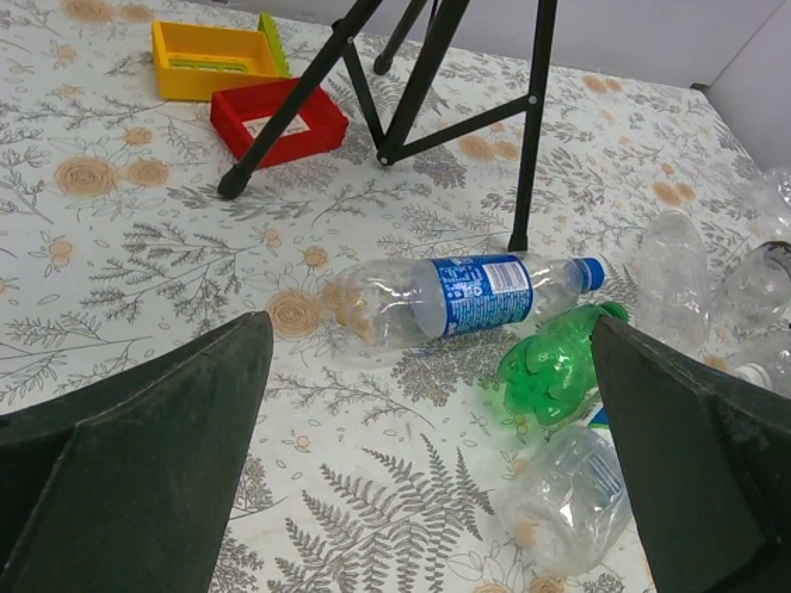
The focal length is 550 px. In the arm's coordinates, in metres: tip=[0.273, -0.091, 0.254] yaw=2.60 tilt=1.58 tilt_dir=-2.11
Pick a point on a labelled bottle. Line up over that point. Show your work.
Labelled bottle: at (397, 302)
Going straight down, the gripper lands at: (284, 533)
Offset right in the image ≈ 0.048 m
Offset up in the image ≈ 0.154 m
Image right, in the arm's axes = (cos(yaw), sin(yaw)) = (cos(2.60), sin(2.60)) = (-0.857, 0.516)
Image up, in the arm's axes = (-sin(yaw), cos(yaw)) = (-0.516, -0.857)
Move = offset right × image right + offset up × image up = 0.048 × (-0.857, 0.516) + 0.154 × (-0.516, -0.857) = (-0.121, -0.107) m
New position = tip + move = (0.273, -0.091) + (-0.121, -0.107) = (0.152, -0.198) m
Distance to move = √((-0.121)² + (-0.107)²) = 0.162 m
Lined up to begin with (within 0.02 m)? 0.162 ≥ 0.02, so no
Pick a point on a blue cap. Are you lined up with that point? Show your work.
Blue cap: at (591, 269)
Going straight down, the gripper lands at: (284, 533)
Offset right in the image ≈ 0.213 m
Offset up in the image ≈ 0.219 m
Image right, in the arm's axes = (cos(yaw), sin(yaw)) = (cos(2.60), sin(2.60)) = (-0.857, 0.516)
Image up, in the arm's axes = (-sin(yaw), cos(yaw)) = (-0.516, -0.857)
Move = offset right × image right + offset up × image up = 0.213 × (-0.857, 0.516) + 0.219 × (-0.516, -0.857) = (-0.296, -0.078) m
New position = tip + move = (0.273, -0.091) + (-0.296, -0.078) = (-0.023, -0.169) m
Distance to move = √((-0.296)² + (-0.078)²) = 0.306 m
Lined up (within 0.02 m)? 0.306 ≥ 0.02, so no
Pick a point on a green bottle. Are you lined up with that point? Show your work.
Green bottle: at (547, 369)
Going straight down, the gripper lands at: (284, 533)
Offset right in the image ≈ 0.147 m
Offset up in the image ≈ 0.103 m
Image right, in the arm's axes = (cos(yaw), sin(yaw)) = (cos(2.60), sin(2.60)) = (-0.857, 0.516)
Image up, in the arm's axes = (-sin(yaw), cos(yaw)) = (-0.516, -0.857)
Move = offset right × image right + offset up × image up = 0.147 × (-0.857, 0.516) + 0.103 × (-0.516, -0.857) = (-0.179, -0.012) m
New position = tip + move = (0.273, -0.091) + (-0.179, -0.012) = (0.094, -0.103) m
Distance to move = √((-0.179)² + (-0.012)²) = 0.179 m
Lined up (within 0.02 m)? 0.179 ≥ 0.02, so no
